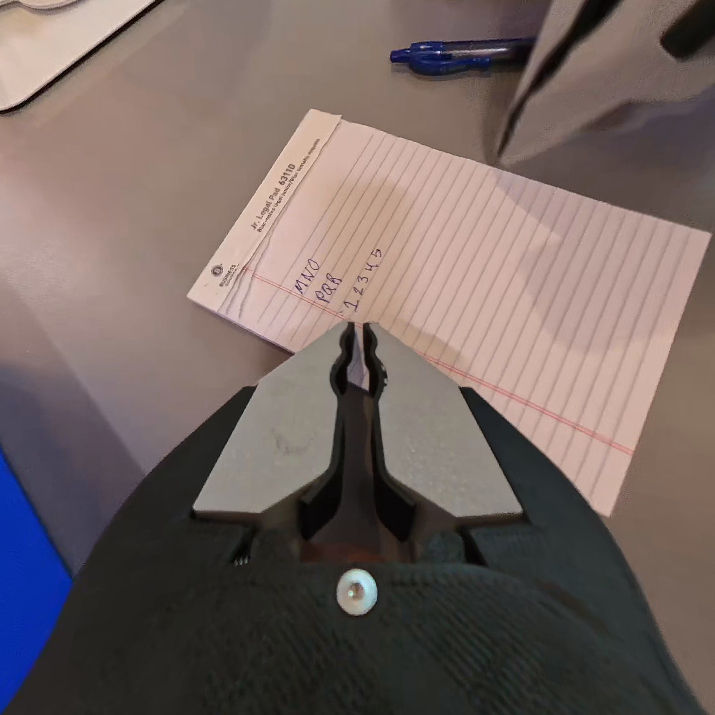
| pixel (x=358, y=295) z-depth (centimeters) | 16.3 |
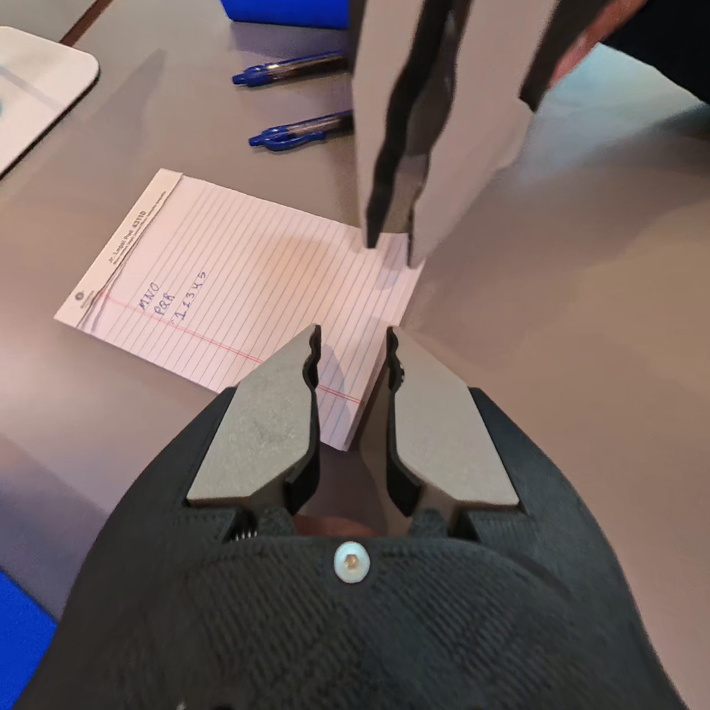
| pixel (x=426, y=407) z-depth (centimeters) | 8.6 |
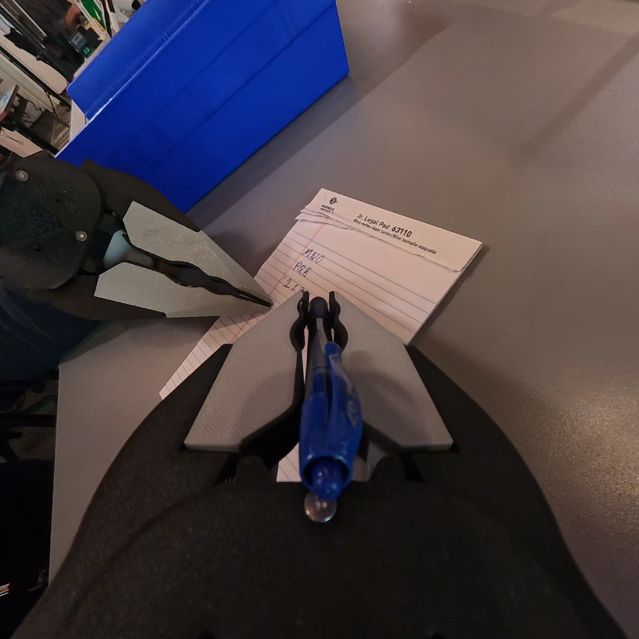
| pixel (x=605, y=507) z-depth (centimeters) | 9.6 |
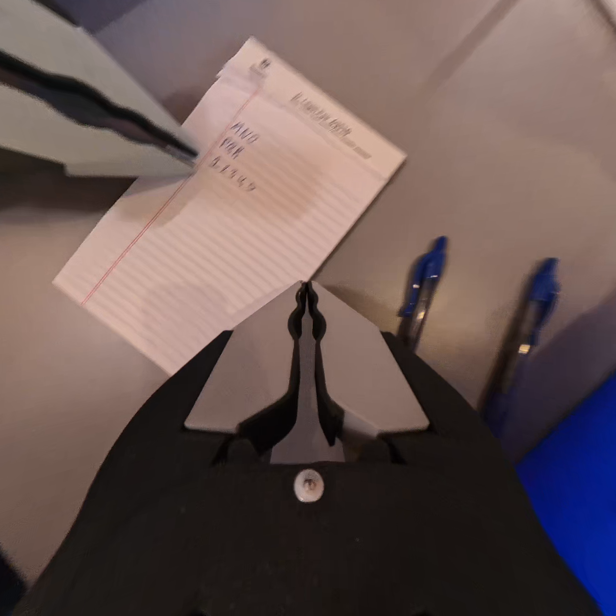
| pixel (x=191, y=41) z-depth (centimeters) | 17.3 |
